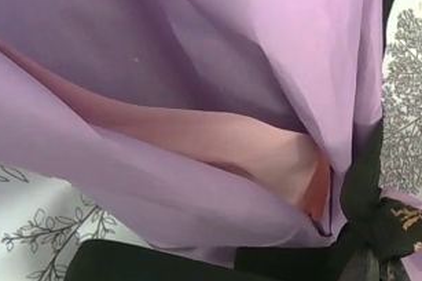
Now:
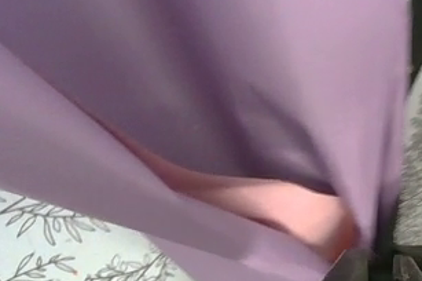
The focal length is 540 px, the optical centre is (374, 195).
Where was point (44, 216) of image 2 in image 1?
out of view
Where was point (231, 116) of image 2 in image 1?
[163, 33]
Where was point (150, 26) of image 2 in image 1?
out of view
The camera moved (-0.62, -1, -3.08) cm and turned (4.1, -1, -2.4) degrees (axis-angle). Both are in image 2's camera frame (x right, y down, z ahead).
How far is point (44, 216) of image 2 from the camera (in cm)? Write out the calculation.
In image 1: out of view, so can't triangulate
Depth ~ 18.3 cm
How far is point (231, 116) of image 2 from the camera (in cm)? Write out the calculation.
In image 1: (163, 33)
Lens distortion: small
Without the rotation = (163, 33) rotated by (-4.1, 1, 2.4) degrees = (184, 67)
Shift in y = 67 - 116 = -49 px
Pixels from centre = 67 - 195 = -128 px
Depth = (focal length * move down - pixels from centre * move ahead) / shift = (540 * (-1) - (-128) * (-3.08)) / (-49) = (-540 - 394.24) / (-49) = -934.24 / (-49) = 19.1 cm
